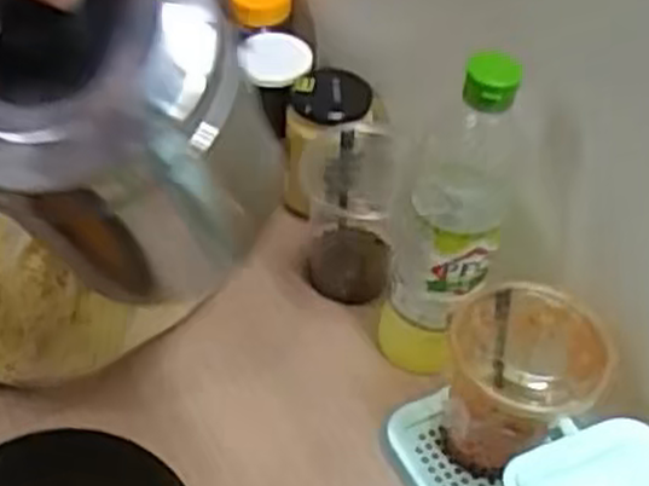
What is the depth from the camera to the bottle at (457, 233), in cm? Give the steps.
Edges: (500, 51), (402, 370)
True span parallel to the image plane: about 21.9 cm
Span in pixels = sqrt((500 - 402)^2 + (370 - 51)^2) = 334 px
Focal length: about 950 px
Depth = focal length * true span / span in pixels = 950 * 21.9 / 334 = 62.3 cm
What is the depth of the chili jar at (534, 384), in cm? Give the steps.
Edges: (498, 285), (498, 474)
True span parallel to the image plane: about 12.3 cm
Span in pixels = 474 - 285 = 189 px
Depth = focal length * true span / span in pixels = 950 * 12.3 / 189 = 61.8 cm
